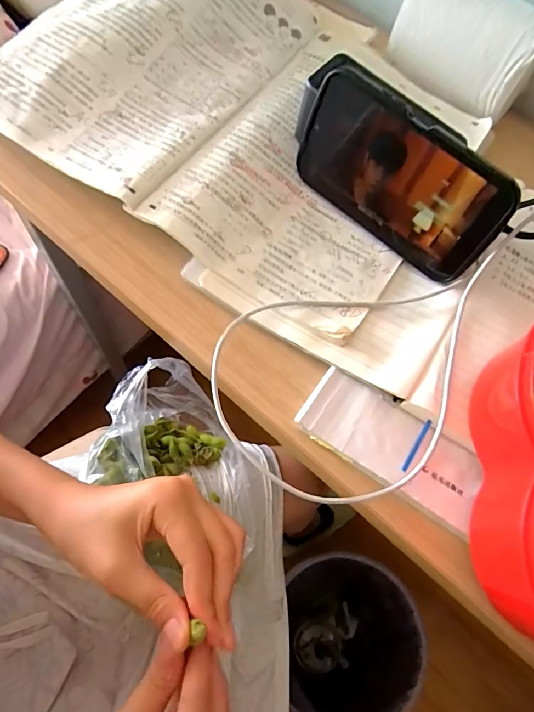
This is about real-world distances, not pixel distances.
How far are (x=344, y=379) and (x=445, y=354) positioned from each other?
0.076 meters

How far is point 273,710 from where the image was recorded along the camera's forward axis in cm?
41.7

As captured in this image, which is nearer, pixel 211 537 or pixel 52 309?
pixel 211 537

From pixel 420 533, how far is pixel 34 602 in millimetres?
368

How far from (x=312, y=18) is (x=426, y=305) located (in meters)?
0.310

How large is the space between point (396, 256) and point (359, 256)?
3.0cm

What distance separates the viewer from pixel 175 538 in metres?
0.211

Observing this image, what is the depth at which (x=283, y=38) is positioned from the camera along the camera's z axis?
428 mm

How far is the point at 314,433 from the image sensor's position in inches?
11.20

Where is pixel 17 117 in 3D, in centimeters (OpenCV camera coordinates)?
(-20.6, -19.2, 36.4)

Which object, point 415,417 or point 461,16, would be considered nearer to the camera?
point 415,417

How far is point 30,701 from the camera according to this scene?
1.112 feet

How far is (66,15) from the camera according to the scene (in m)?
0.405

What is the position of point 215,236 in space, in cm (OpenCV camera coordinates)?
(-4.1, -9.2, 34.0)

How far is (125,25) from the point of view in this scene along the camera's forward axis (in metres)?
0.403

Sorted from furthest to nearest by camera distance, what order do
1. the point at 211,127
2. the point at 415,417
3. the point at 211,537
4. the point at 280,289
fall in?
1. the point at 211,127
2. the point at 280,289
3. the point at 415,417
4. the point at 211,537

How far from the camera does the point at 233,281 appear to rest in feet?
1.093

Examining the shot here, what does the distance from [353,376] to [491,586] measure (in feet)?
0.541

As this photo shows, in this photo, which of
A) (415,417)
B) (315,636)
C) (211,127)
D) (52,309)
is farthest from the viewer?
(315,636)

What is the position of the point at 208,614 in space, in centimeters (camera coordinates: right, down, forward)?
(-3.1, 13.7, 20.0)

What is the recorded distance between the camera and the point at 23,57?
0.387 metres

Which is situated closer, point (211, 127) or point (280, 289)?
point (280, 289)

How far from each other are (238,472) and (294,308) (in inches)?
9.03
